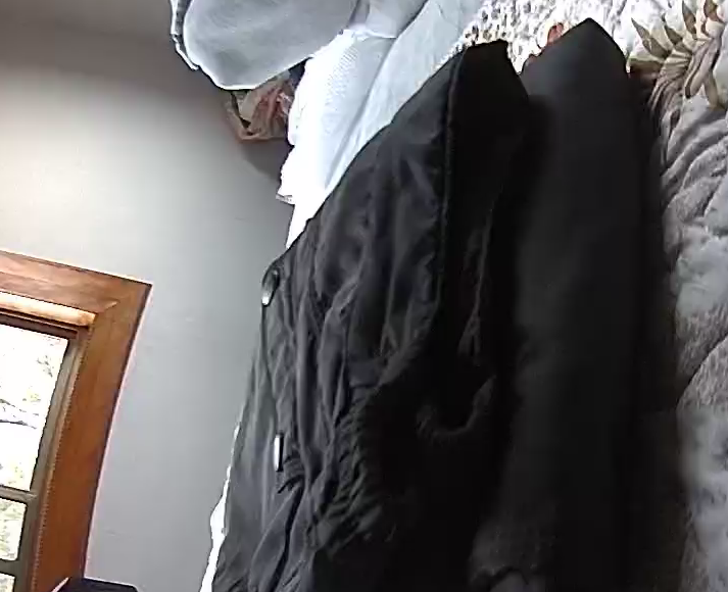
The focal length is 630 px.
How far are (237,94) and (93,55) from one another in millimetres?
696

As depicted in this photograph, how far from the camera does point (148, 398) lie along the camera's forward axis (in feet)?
5.70

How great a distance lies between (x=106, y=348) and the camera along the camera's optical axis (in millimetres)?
1764

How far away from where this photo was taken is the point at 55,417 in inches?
65.54

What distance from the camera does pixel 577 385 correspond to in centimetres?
13.9

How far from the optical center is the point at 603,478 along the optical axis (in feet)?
0.42

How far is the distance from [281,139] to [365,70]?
127.4 cm

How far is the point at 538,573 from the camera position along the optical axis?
0.12m

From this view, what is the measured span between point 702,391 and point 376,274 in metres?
0.10

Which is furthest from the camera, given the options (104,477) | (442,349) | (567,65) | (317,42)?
(104,477)

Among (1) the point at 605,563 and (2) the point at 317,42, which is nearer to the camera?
(1) the point at 605,563

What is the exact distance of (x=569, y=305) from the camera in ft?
0.49

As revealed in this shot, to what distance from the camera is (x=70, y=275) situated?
1829mm

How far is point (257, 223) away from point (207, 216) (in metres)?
0.17

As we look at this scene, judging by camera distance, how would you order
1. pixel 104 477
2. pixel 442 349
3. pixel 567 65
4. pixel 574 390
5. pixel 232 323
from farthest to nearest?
pixel 232 323, pixel 104 477, pixel 567 65, pixel 442 349, pixel 574 390

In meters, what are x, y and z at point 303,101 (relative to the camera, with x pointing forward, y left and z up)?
(1.359, 0.149, 0.438)

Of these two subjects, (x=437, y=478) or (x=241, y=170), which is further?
(x=241, y=170)

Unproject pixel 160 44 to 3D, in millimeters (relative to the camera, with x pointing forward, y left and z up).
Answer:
(2350, 866, 1063)

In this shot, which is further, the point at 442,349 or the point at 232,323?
the point at 232,323

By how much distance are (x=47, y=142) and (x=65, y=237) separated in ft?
1.39

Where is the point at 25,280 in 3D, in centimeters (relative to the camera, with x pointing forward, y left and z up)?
(177.2, 106.8, 11.8)

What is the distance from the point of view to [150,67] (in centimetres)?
229.6

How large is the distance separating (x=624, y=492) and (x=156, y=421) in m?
1.74
